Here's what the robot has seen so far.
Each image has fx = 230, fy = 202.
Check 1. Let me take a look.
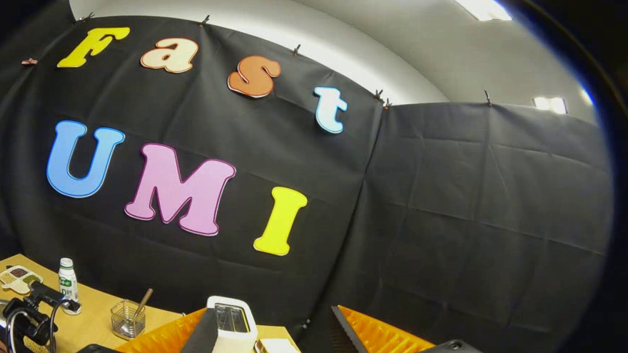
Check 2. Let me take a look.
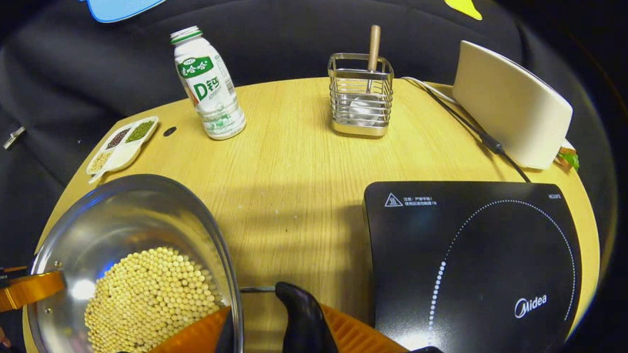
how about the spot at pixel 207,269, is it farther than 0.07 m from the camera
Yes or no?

yes

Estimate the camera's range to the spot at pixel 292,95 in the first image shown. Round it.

1.04 m

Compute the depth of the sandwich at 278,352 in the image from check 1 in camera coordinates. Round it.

0.44 m

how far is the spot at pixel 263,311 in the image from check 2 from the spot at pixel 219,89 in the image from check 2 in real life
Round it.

0.30 m

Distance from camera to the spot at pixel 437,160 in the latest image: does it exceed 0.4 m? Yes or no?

no

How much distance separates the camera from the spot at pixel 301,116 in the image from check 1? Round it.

1.05 m

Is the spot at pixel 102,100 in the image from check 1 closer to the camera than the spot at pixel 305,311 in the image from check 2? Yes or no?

no

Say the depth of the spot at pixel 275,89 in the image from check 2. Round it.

0.45 m

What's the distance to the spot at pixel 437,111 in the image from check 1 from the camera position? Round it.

1.11 m

